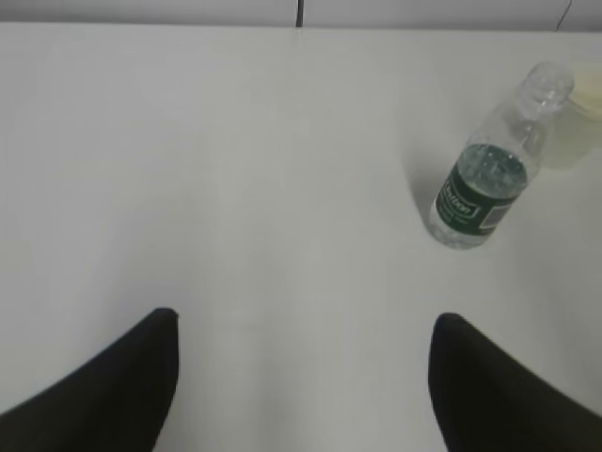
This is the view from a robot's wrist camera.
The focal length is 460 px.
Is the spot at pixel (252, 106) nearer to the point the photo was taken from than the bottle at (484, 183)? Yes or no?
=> no
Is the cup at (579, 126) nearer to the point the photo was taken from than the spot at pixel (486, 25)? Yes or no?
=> yes
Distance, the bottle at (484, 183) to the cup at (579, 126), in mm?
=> 171 mm
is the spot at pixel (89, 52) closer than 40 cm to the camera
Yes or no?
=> no
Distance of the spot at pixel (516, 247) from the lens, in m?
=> 0.436 m
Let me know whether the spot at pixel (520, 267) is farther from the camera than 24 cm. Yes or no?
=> yes
